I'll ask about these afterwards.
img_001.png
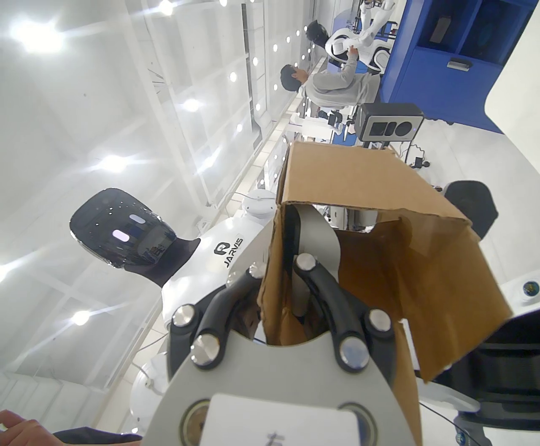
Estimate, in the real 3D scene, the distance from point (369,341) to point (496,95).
788 mm
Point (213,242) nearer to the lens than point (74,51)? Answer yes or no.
yes
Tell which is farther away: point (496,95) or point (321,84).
point (321,84)
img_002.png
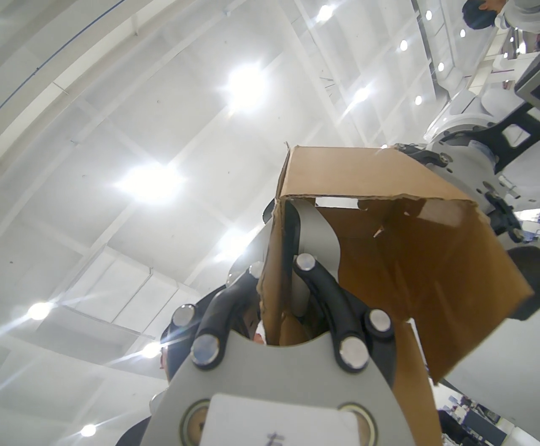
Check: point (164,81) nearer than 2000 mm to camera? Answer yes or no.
no
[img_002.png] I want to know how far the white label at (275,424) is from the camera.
44 mm
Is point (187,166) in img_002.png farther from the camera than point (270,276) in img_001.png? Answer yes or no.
yes
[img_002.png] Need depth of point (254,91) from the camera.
3530 mm
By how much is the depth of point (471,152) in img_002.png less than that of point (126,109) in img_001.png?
2767 mm
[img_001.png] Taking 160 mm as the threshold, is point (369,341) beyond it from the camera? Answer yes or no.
no
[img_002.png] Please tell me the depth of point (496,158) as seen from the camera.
189 mm
